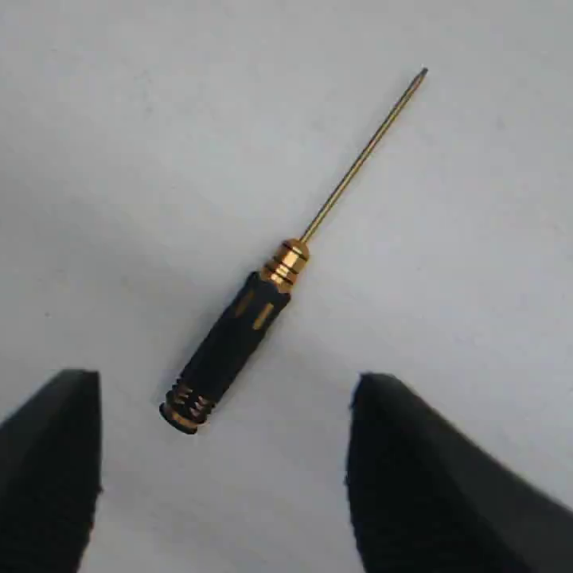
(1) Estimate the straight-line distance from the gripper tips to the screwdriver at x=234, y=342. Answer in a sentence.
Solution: The screwdriver at x=234, y=342 lies roughly 6.0 inches from the fingertips.
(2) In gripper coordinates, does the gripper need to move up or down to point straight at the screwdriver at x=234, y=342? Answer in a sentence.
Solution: In the gripper's own frame, the vertical direction toward the screwdriver at x=234, y=342 is down.
